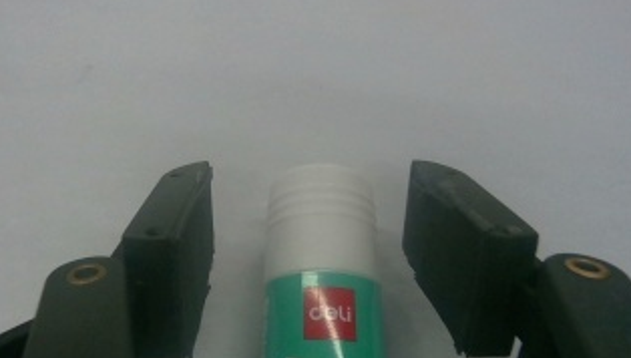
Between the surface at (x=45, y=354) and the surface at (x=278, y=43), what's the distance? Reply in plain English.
They're about 13.1 centimetres apart.
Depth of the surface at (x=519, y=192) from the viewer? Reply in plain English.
Around 13.4 centimetres.
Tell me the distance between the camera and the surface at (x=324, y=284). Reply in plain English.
Close to 8.6 centimetres.
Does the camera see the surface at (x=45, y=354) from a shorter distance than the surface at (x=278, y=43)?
yep
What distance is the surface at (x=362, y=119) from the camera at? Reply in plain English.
14.3 centimetres or so.
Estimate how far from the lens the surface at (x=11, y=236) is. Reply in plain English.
About 11.4 centimetres from the camera.
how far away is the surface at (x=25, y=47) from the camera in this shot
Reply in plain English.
Its depth is about 15.0 centimetres.
